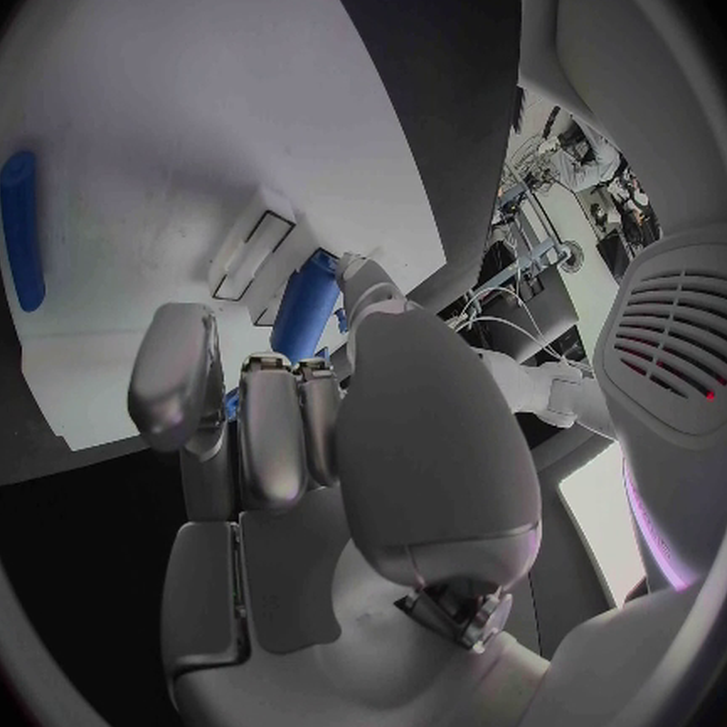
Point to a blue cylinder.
(307, 305)
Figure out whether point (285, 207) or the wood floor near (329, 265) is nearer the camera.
Not in this picture
